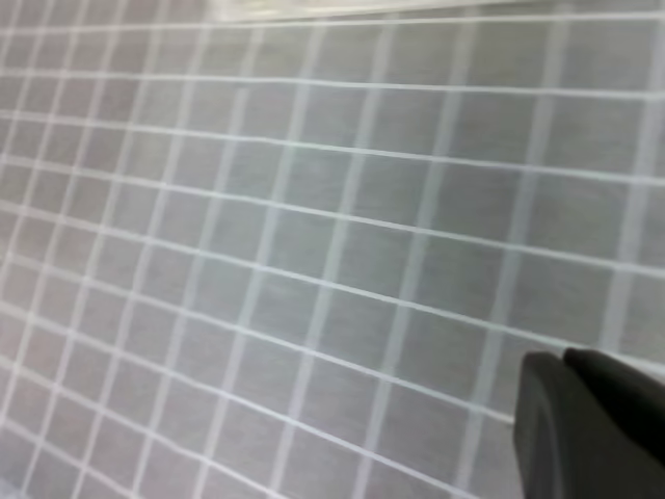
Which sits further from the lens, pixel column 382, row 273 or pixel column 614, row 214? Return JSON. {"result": "pixel column 382, row 273"}
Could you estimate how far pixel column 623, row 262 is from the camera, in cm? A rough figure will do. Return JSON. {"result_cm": 27}
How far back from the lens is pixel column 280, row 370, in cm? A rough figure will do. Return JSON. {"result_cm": 35}
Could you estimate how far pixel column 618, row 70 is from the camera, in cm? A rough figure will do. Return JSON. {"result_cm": 29}
